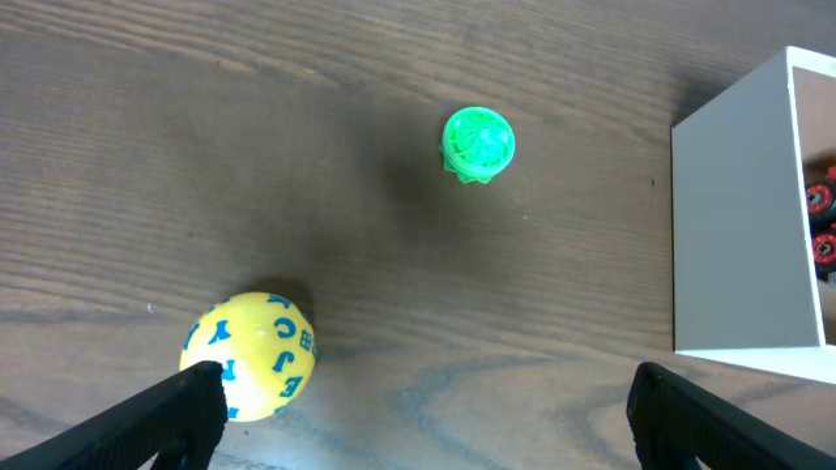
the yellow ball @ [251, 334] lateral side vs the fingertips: Left
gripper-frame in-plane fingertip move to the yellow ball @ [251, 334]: Left 80mm / down 59mm
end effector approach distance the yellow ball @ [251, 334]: 89mm
